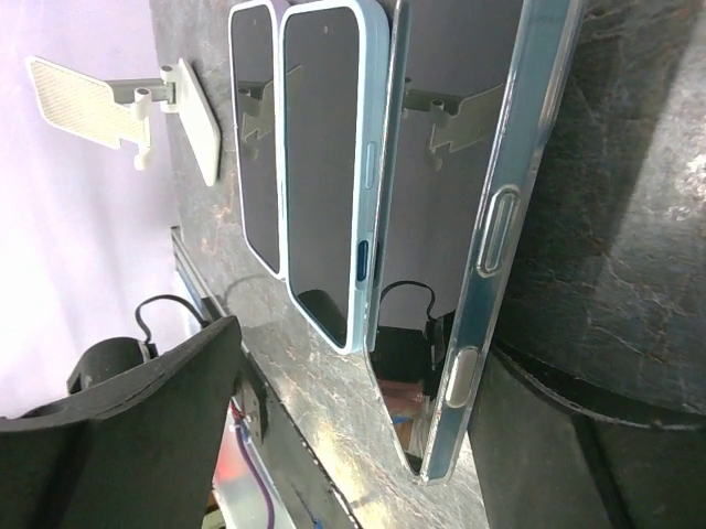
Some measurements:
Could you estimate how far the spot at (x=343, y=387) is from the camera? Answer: approximately 0.246 m
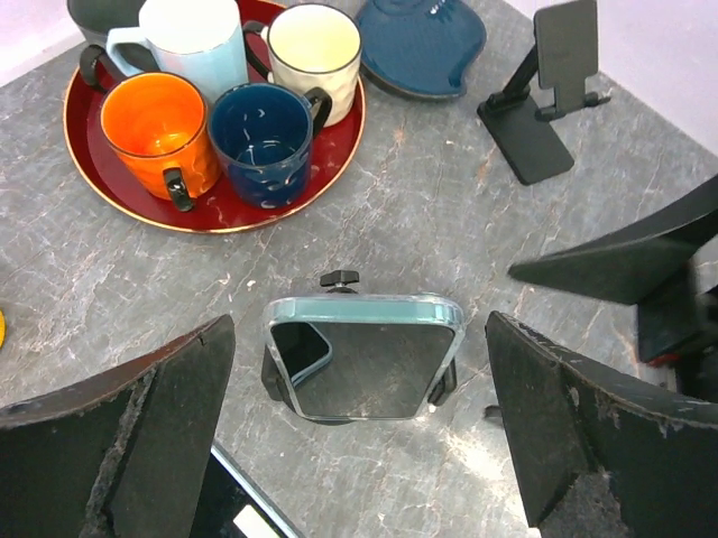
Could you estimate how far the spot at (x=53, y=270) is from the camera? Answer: approximately 0.403 m
